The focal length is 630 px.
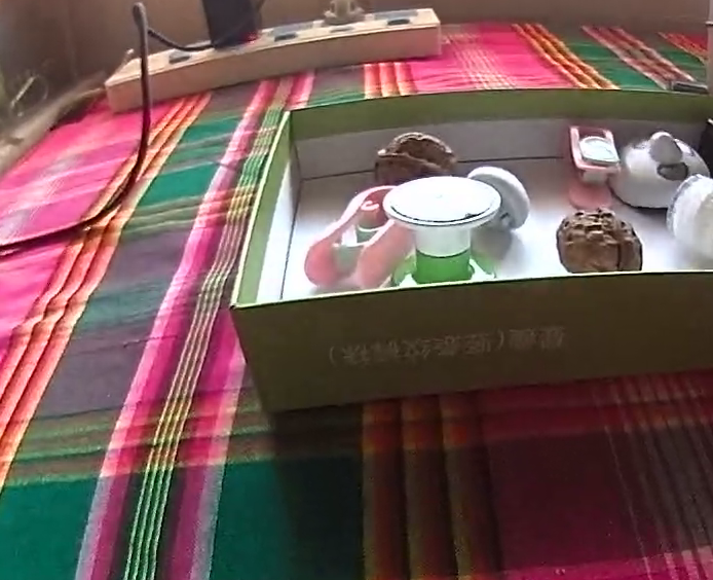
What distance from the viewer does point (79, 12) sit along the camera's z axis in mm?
596

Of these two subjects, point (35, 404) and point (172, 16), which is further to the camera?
point (172, 16)

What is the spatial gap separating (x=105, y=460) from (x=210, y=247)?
10.7 centimetres

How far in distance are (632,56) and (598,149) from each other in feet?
0.908

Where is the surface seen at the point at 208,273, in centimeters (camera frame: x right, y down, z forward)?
(-5.6, -0.8, 23.7)

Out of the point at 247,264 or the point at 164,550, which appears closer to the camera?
the point at 164,550

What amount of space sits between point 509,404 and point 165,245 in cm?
16.4

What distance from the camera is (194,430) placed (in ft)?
0.561

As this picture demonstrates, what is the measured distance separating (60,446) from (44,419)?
17 millimetres

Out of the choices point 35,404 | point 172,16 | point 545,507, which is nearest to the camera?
point 545,507

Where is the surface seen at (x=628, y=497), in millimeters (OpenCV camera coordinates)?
(64, 47, 132)

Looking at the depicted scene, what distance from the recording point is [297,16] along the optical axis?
1.996 ft

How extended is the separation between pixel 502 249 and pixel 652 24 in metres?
0.504

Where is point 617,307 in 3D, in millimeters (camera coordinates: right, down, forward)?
(64, 3, 147)

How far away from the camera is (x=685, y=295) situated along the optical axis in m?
0.143

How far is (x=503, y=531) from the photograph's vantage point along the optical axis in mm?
131

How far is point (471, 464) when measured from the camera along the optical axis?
0.484 ft

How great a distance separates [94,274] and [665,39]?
506 mm

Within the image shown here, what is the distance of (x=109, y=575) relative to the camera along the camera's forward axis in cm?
13.6

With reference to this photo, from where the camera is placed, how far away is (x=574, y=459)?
0.144 meters

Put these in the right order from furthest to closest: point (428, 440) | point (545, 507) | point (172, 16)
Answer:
1. point (172, 16)
2. point (428, 440)
3. point (545, 507)

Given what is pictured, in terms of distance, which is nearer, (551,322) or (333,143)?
(551,322)

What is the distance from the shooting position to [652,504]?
5.10 inches
